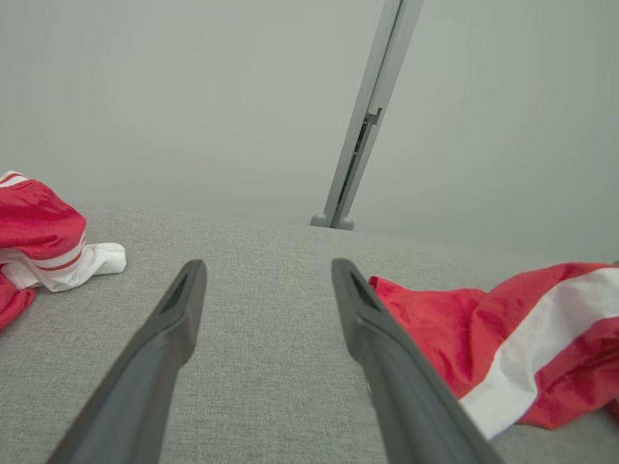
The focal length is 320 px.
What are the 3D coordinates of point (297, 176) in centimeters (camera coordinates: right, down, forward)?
(-2.8, -12.7, 74.3)

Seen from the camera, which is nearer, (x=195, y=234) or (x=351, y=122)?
(x=195, y=234)

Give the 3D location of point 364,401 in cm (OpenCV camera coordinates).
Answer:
(3.8, 11.6, 21.5)

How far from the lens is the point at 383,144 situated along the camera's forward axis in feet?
2.437

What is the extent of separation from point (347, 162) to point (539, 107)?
44.7 cm

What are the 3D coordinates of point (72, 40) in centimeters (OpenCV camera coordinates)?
(-42.7, -34.9, 53.1)

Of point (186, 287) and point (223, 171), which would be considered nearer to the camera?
point (186, 287)

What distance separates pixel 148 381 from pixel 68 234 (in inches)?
8.50

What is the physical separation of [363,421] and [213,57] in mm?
640

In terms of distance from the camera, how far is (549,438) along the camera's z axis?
9.15 inches

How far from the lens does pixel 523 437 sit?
22.6cm

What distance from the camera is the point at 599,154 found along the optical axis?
0.848 m

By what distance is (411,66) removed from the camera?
2.208 feet

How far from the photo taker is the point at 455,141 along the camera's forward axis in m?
0.768

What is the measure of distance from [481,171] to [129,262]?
814mm

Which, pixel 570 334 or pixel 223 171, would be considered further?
pixel 223 171

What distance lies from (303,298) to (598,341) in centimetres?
21.5

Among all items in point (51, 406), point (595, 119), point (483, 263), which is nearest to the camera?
point (51, 406)

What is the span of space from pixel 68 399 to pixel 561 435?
0.342 metres

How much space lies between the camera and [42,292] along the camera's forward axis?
223 mm

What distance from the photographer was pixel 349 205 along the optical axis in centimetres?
80.5

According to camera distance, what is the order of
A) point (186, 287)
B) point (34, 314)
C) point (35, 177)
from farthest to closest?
point (35, 177) > point (34, 314) > point (186, 287)

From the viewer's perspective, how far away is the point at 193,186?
2.318ft
